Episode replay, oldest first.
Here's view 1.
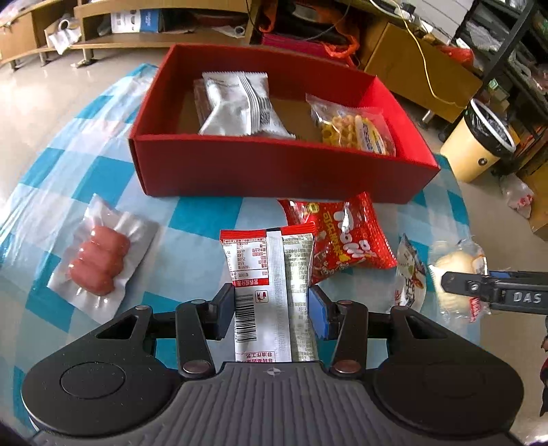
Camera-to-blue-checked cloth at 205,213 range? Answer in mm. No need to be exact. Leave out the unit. 211
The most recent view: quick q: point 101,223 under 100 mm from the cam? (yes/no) no
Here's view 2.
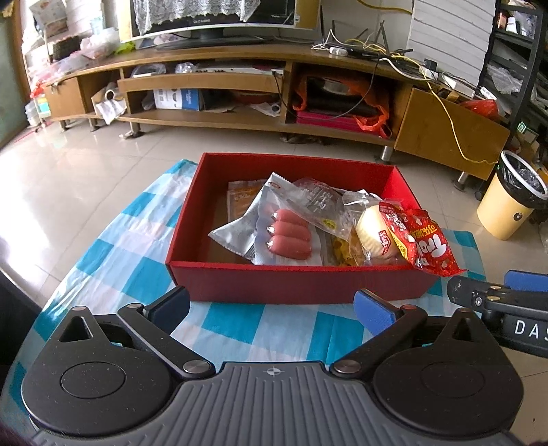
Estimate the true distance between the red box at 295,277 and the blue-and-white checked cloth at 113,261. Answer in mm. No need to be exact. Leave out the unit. 235
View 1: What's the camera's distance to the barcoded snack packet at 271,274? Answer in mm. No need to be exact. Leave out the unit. 148
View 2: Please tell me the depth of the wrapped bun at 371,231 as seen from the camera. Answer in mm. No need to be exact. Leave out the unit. 252
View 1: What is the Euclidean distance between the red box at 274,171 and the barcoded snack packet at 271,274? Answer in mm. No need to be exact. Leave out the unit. 90
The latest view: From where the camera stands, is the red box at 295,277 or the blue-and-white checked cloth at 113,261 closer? red box
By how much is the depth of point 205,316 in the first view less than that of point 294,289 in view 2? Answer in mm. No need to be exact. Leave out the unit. 140
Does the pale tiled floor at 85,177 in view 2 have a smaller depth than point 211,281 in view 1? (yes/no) no
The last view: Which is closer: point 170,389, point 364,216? point 170,389
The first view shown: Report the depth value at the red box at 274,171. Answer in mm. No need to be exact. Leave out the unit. 201
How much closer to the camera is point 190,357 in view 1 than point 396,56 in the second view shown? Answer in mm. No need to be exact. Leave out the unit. 634
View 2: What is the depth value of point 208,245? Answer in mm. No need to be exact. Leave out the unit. 304
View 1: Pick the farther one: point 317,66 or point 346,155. point 317,66
